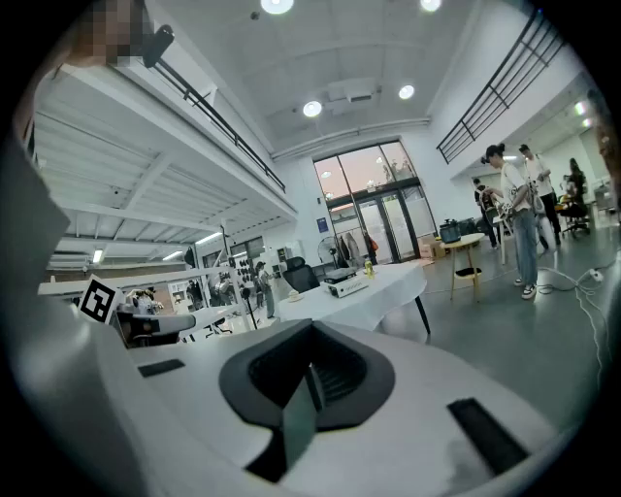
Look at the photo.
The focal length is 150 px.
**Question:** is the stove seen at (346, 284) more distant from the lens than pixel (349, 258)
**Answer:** No.

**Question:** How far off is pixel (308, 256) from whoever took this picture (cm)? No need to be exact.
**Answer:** The depth is 477 centimetres.

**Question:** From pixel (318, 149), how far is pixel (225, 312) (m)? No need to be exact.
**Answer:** ~5.62 metres

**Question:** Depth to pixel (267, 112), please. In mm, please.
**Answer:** Maybe 3662 millimetres.

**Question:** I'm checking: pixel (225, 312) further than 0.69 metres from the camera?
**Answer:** Yes.

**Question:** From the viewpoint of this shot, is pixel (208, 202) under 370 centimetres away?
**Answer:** Yes.

